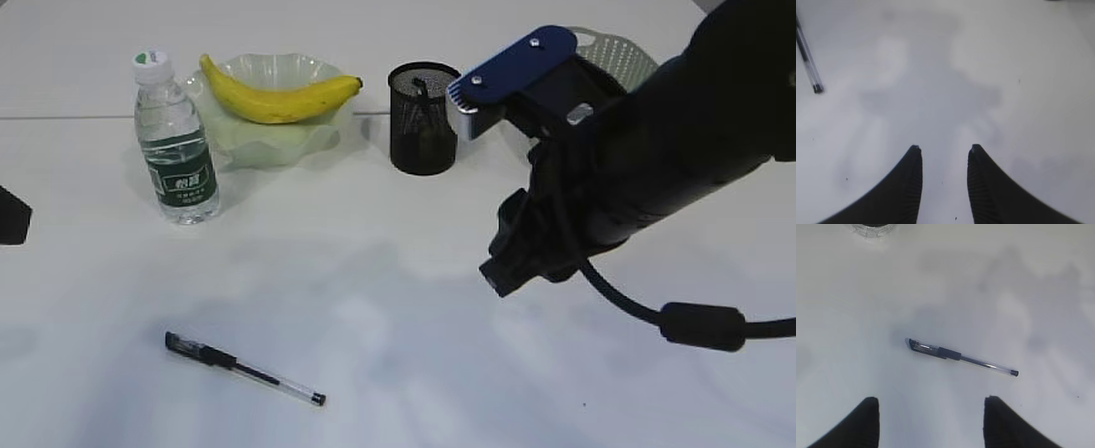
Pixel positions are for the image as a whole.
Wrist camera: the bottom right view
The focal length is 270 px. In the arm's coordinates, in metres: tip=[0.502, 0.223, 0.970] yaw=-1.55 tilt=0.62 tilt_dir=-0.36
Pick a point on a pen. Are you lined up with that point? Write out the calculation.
Pen: pixel (959, 356)
Where the gripper would land, going straight down: (885, 405)
Error right in the image ~ 0.089 m
Error up in the image ~ 0.060 m
Image right, in the arm's axes = (cos(yaw), sin(yaw)) = (cos(-1.55), sin(-1.55)) = (0.021, -1.000)
Image up, in the arm's axes = (-sin(yaw), cos(yaw)) = (1.000, 0.021)
Move = error right * image right + error up * image up = 0.089 * (0.021, -1.000) + 0.060 * (1.000, 0.021) = (0.062, -0.088) m
Target = tip + move = (0.502, 0.223) + (0.062, -0.088) = (0.564, 0.135) m
Distance to move = sqrt(0.062**2 + (-0.088)**2) = 0.108 m
Lined up (within 0.02 m)? 0.108 >= 0.02, so no
